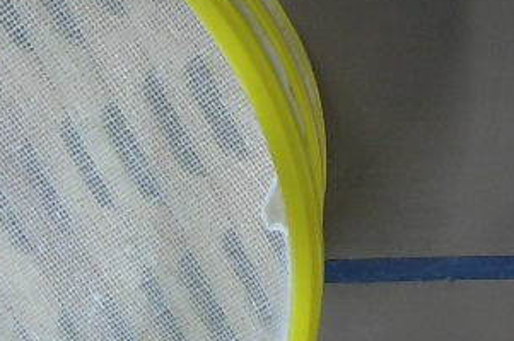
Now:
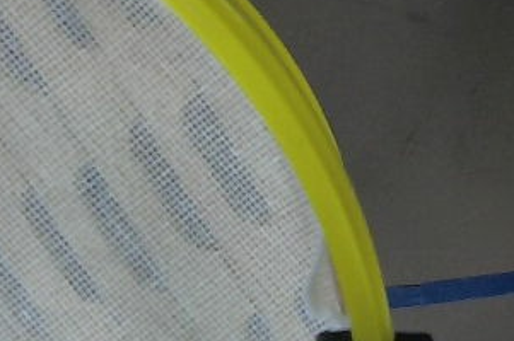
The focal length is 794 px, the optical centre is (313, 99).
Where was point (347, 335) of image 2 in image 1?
on the gripper
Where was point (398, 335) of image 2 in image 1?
on the gripper
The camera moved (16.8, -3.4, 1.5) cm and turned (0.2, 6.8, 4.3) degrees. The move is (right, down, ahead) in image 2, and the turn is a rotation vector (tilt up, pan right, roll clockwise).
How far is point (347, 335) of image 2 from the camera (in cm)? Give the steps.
Same point in image 1: it moves with the camera, so can't triangulate
Depth ≈ 15.7 cm
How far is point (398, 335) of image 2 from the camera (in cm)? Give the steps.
Same point in image 1: it moves with the camera, so can't triangulate
Depth ≈ 15.7 cm
